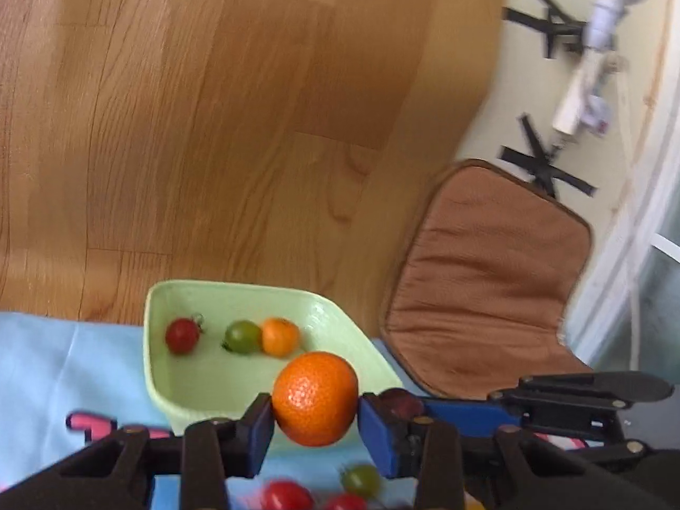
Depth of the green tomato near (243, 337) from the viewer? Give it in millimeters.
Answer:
Measured from the camera, the green tomato near (243, 337) is 329 mm away.
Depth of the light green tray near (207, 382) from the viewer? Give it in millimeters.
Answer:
Measured from the camera, the light green tray near (207, 382) is 298 mm away.
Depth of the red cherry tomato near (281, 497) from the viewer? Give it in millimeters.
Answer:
Measured from the camera, the red cherry tomato near (281, 497) is 197 mm away.
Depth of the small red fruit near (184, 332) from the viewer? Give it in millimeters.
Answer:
Measured from the camera, the small red fruit near (184, 332) is 305 mm away.
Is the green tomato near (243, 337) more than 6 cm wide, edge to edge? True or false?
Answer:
false
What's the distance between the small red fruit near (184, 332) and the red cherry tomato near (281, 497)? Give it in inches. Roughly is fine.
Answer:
The vector from the small red fruit near (184, 332) to the red cherry tomato near (281, 497) has a length of 6 in.
